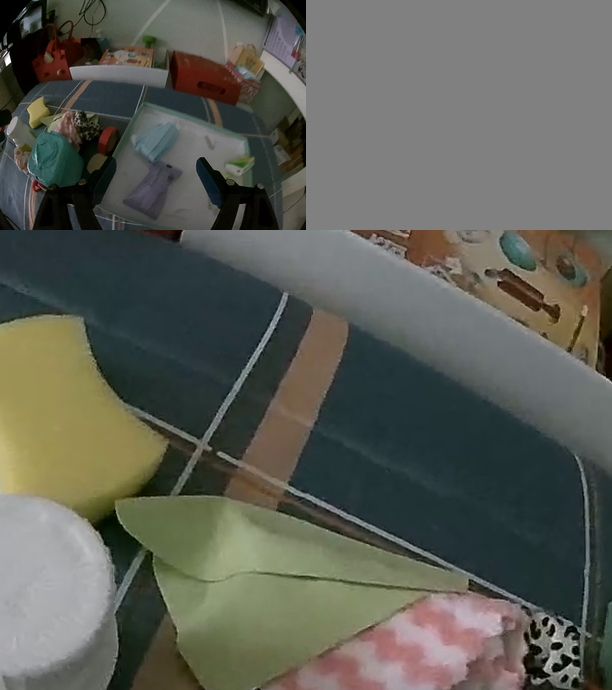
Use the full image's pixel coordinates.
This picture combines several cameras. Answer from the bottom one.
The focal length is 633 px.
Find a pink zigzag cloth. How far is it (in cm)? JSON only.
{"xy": [398, 660], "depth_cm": 21.4}
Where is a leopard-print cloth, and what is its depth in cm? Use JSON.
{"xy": [552, 649], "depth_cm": 21.7}
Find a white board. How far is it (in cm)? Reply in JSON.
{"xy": [418, 315], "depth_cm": 41.0}
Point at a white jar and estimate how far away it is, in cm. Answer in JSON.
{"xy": [17, 613], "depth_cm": 13.2}
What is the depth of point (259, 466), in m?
0.30
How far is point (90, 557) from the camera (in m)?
0.15
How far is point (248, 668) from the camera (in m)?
0.23
